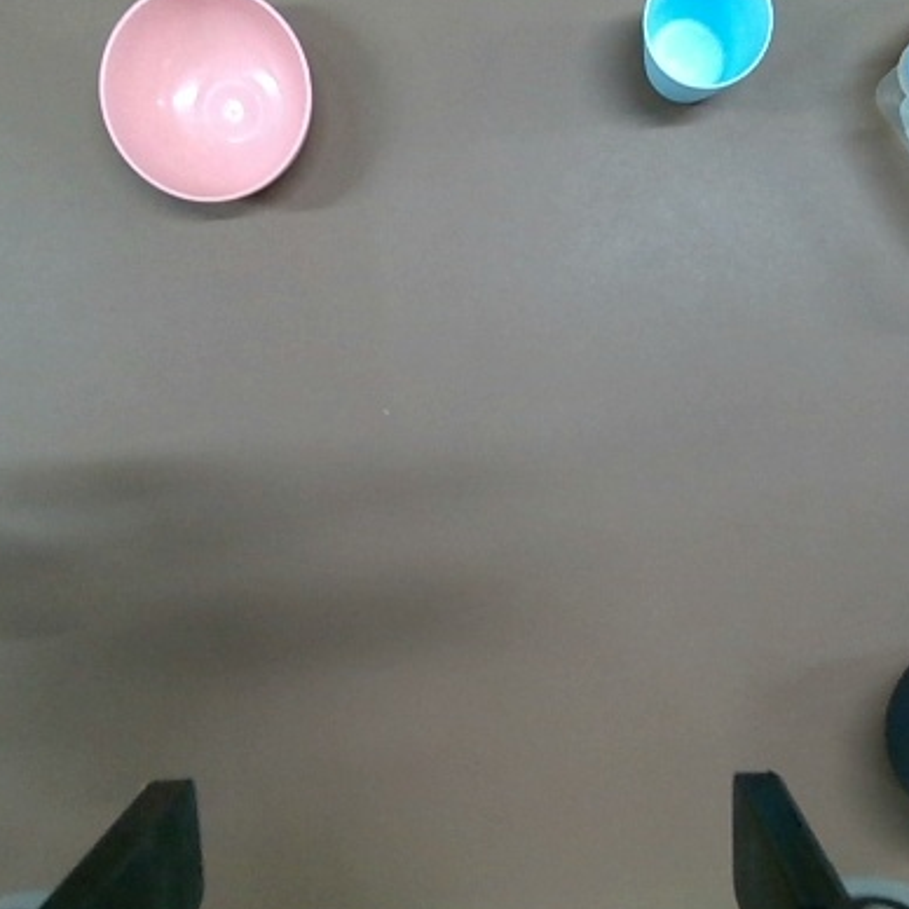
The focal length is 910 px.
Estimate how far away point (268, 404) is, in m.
0.65
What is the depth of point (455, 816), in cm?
69.3
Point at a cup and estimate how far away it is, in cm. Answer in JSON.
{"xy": [708, 8], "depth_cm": 58.0}
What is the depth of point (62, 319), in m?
0.64
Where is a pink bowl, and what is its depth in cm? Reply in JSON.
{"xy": [204, 78], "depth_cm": 59.8}
